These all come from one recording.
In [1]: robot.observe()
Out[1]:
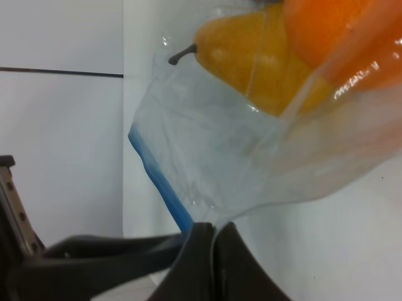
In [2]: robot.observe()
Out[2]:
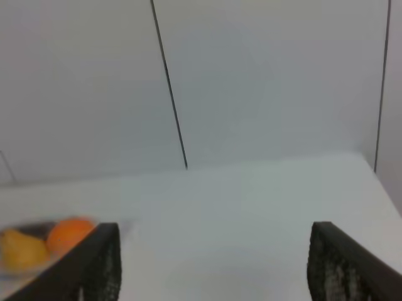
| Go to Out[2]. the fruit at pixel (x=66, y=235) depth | 0.584 m |
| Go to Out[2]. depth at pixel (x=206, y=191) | 0.697 m |
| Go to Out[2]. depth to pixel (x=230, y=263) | 0.547 m |
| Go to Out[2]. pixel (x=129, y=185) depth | 0.754 m |
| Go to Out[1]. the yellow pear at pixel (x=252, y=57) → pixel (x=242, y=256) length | 0.157 m |
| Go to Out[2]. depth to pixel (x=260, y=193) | 0.671 m |
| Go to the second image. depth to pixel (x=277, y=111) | 0.698 m |
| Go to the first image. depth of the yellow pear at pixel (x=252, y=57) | 0.226 m |
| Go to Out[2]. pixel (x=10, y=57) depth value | 0.672 m |
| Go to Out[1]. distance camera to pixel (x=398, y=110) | 0.210 m |
